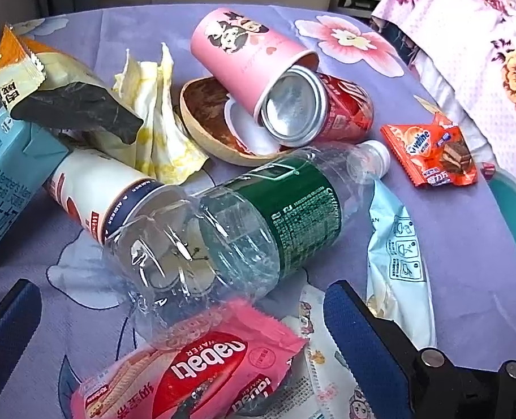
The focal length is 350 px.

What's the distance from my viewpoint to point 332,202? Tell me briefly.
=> Looks like 0.190 m.
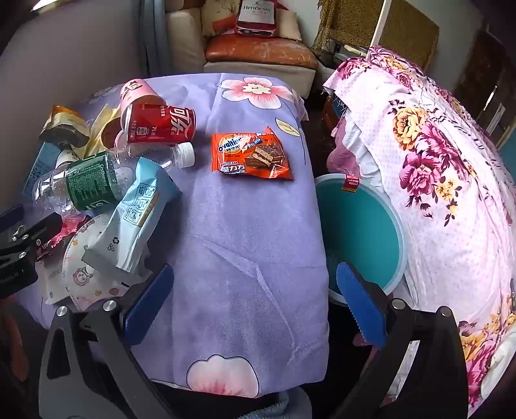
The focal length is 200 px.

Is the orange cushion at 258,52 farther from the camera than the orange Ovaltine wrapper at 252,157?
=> yep
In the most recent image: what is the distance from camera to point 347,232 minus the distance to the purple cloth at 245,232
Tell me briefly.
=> by 0.212 m
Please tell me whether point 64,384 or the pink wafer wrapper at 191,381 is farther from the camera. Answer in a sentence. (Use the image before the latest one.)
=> That would be point 64,384.
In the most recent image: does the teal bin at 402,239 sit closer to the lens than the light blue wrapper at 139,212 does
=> nope
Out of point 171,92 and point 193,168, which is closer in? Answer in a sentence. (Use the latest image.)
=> Point 193,168 is in front.
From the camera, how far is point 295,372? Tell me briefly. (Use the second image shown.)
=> Close to 0.141 m.
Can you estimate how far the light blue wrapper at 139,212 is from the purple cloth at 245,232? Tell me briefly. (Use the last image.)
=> Estimated: 0.113 m.
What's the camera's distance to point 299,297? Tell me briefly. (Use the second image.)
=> 0.181 m from the camera.
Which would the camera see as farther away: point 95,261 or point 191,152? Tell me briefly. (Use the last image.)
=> Farther: point 191,152
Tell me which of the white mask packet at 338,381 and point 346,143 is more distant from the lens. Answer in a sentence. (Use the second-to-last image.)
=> Point 346,143, it's more distant.
